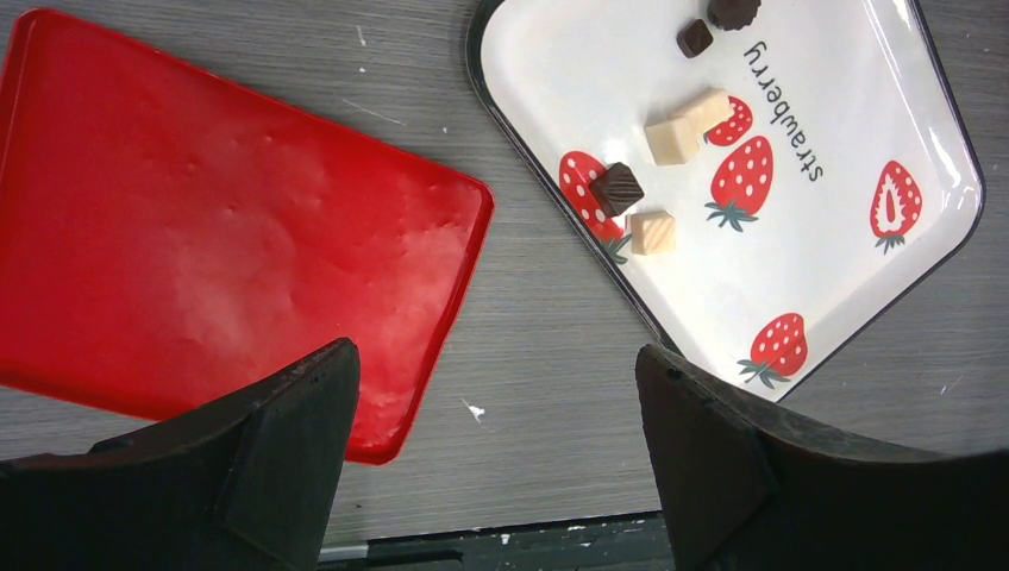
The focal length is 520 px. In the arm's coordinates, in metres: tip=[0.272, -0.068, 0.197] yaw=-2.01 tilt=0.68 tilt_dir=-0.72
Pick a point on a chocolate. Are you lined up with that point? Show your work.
Chocolate: at (618, 193)
Where the gripper would land, going straight down: (434, 253)
Gap right in the image ≈ 0.115 m
Gap up in the image ≈ 0.038 m
Image right, in the arm's axes = (cos(yaw), sin(yaw)) = (cos(-2.01), sin(-2.01)) = (-0.425, -0.905)
Image up, in the arm's axes = (-sin(yaw), cos(yaw)) = (0.905, -0.425)
Move = gap right × image right + gap up × image up = 0.115 × (-0.425, -0.905) + 0.038 × (0.905, -0.425) = (-0.014, -0.120) m
New position = tip + move = (0.272, -0.068) + (-0.014, -0.120) = (0.258, -0.188) m
Distance to move = √((-0.014)² + (-0.120)²) = 0.121 m
Lined up (within 0.02 m)? 0.121 ≥ 0.02, so no
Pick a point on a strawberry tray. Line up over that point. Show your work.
Strawberry tray: at (825, 199)
Where the gripper would land, going straight down: (434, 253)
Gap right in the image ≈ 0.285 m
Gap up in the image ≈ 0.033 m
Image right, in the arm's axes = (cos(yaw), sin(yaw)) = (cos(-2.01), sin(-2.01)) = (-0.425, -0.905)
Image up, in the arm's axes = (-sin(yaw), cos(yaw)) = (0.905, -0.425)
Move = gap right × image right + gap up × image up = 0.285 × (-0.425, -0.905) + 0.033 × (0.905, -0.425) = (-0.091, -0.272) m
New position = tip + move = (0.272, -0.068) + (-0.091, -0.272) = (0.181, -0.340) m
Distance to move = √((-0.091)² + (-0.272)²) = 0.287 m
Lined up before moving (within 0.02 m)? 0.287 ≥ 0.02, so no
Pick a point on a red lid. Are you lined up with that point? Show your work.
Red lid: at (229, 234)
Where the gripper would land, going straight down: (434, 253)
Gap right in the image ≈ -0.118 m
Gap up in the image ≈ 0.015 m
Image right, in the arm's axes = (cos(yaw), sin(yaw)) = (cos(-2.01), sin(-2.01)) = (-0.425, -0.905)
Image up, in the arm's axes = (-sin(yaw), cos(yaw)) = (0.905, -0.425)
Move = gap right × image right + gap up × image up = -0.118 × (-0.425, -0.905) + 0.015 × (0.905, -0.425) = (0.064, 0.100) m
New position = tip + move = (0.272, -0.068) + (0.064, 0.100) = (0.336, 0.032) m
Distance to move = √(0.064² + 0.100²) = 0.119 m
Lined up (within 0.02 m)? 0.119 ≥ 0.02, so no
